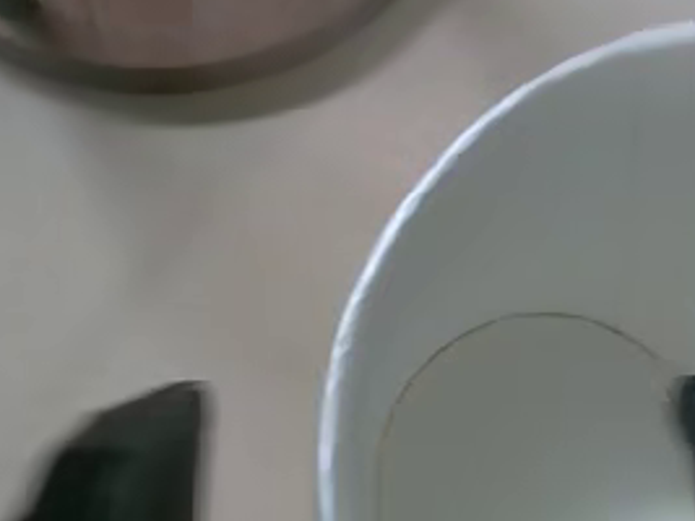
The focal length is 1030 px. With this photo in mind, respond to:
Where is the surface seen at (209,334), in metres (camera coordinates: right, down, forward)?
(-0.022, 0.012, 0.163)

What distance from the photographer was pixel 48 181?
167 millimetres

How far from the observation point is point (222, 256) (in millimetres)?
166

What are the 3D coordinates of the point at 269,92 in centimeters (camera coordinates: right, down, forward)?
(-1.3, -2.8, 17.3)

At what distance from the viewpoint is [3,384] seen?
159 millimetres

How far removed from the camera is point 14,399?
0.159 meters

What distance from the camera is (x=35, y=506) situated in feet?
0.242

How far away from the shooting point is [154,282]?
16.5cm

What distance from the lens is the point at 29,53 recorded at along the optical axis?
0.543 feet

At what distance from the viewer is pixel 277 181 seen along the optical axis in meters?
0.169

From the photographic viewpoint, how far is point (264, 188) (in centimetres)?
16.9

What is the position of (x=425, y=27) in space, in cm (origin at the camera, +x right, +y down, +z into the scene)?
(1.3, -3.9, 17.6)
